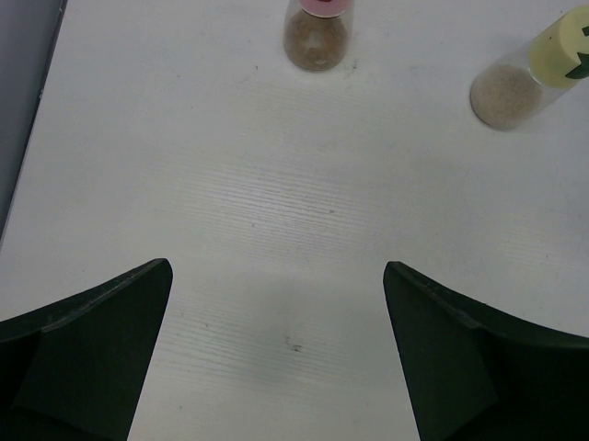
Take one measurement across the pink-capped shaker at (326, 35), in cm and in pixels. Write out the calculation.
Real span ~ 6.2 cm
Edges: (284, 35), (350, 35)
Span in the image = 350 - 284 = 66 px
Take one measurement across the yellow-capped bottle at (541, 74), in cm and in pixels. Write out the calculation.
Real span ~ 4.9 cm
Edges: (523, 47), (558, 98)
Span in the image = sqrt((558 - 523)**2 + (98 - 47)**2) = 62 px
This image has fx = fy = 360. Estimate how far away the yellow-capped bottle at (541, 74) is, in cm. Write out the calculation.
Depth = focal length * real span / span in the image = 360 * 4.9 / 62 = 28.5 cm
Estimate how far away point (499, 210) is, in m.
0.341
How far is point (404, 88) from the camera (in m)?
0.348
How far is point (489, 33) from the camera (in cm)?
35.5
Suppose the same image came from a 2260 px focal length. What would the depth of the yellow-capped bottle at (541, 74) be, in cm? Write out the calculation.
Depth = focal length * real span / span in the image = 2260 * 4.9 / 62 = 178.6 cm
